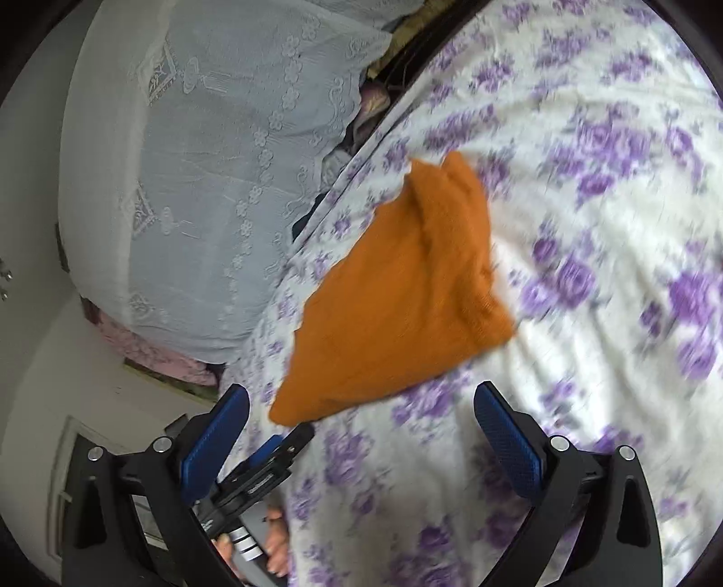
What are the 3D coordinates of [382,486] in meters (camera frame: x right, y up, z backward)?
(0.011, -0.106, -0.139)

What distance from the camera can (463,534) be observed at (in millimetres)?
84

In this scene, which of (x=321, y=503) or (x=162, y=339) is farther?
(x=162, y=339)

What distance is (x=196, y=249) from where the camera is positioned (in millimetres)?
749

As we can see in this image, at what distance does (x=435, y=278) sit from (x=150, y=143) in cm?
83.8

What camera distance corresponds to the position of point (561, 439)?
0.207 feet

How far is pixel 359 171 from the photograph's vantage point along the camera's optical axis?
392mm

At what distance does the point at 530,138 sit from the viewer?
13.6cm

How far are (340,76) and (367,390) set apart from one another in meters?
0.556

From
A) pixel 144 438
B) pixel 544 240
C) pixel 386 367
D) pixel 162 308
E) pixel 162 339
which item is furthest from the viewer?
pixel 144 438

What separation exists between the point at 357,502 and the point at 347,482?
0.072 ft

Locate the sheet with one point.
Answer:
(610,226)

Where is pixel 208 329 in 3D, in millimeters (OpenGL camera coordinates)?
(-620, -91, -992)

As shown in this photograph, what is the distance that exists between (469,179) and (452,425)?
160mm

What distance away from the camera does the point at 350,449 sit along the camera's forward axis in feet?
0.609

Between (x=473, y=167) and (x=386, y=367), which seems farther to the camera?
(x=473, y=167)

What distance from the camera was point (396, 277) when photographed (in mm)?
205

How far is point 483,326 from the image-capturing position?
0.118 meters
